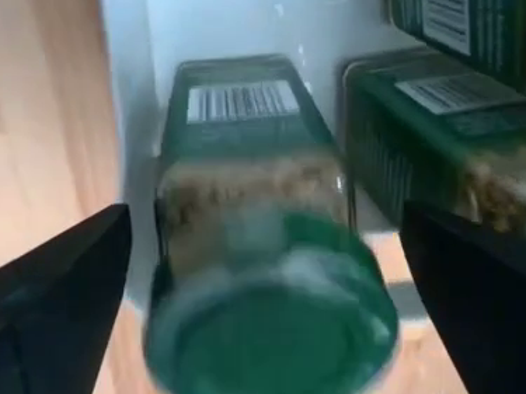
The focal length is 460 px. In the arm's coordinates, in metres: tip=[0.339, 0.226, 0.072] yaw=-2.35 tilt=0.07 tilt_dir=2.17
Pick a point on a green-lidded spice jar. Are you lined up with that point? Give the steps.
Green-lidded spice jar: at (272, 324)
Going straight down, the gripper lands at: (269, 225)
Error right in the image ≈ -0.002 m
Error up in the image ≈ 0.004 m
Image right, in the arm's axes = (cos(yaw), sin(yaw)) = (cos(-2.35), sin(-2.35)) = (-0.703, -0.711)
Image up, in the arm's axes = (-sin(yaw), cos(yaw)) = (0.711, -0.703)
Move = error right × image right + error up × image up = -0.002 × (-0.703, -0.711) + 0.004 × (0.711, -0.703) = (0.004, -0.001) m
Target = tip + move = (0.339, 0.226) + (0.004, -0.001) = (0.343, 0.225) m
Length of the move = √(0.004² + (-0.001)²) = 0.004 m
Lined up (within 0.02 m)? 0.004 < 0.02, so yes
